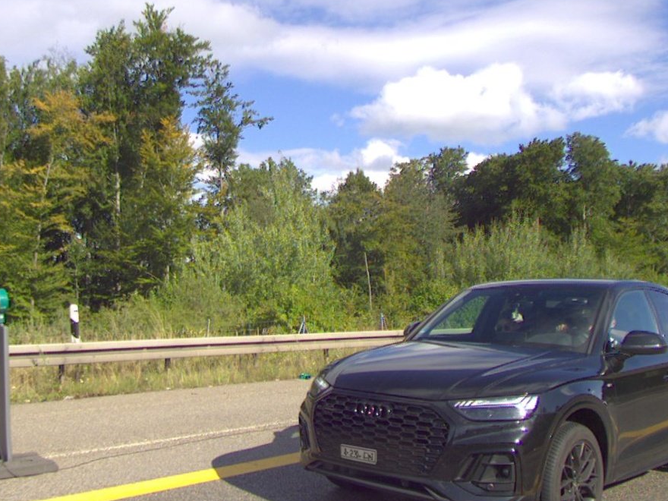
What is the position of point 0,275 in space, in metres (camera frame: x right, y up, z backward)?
(-19.48, -1.32, -41.70)

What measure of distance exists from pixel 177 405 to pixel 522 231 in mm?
49138

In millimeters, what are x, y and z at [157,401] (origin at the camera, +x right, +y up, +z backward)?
(-2372, -1957, -9833)

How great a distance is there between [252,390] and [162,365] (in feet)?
6.68

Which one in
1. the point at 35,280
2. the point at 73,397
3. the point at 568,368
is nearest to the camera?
the point at 568,368

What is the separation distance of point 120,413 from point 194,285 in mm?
22791

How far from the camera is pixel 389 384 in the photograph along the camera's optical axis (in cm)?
495

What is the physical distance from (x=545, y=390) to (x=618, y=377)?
78cm

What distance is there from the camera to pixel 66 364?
11.1 meters

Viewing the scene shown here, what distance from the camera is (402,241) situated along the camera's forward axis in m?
78.4

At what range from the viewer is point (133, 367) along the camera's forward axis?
38.7 feet

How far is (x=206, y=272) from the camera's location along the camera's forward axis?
3575cm

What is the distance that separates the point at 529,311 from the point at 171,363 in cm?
746

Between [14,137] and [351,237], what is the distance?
3460cm

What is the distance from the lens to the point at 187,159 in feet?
167

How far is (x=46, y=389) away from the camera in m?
10.3

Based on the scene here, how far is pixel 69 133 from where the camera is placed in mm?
43372

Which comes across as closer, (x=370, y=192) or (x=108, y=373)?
(x=108, y=373)

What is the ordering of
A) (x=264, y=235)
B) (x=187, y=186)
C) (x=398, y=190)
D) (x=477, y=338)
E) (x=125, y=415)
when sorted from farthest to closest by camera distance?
(x=398, y=190)
(x=187, y=186)
(x=264, y=235)
(x=125, y=415)
(x=477, y=338)

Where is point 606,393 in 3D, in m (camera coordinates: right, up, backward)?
(1.67, -0.87, -5.03)

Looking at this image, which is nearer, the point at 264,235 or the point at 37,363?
the point at 37,363

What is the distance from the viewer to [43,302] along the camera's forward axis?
4196cm

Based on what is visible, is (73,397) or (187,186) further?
(187,186)
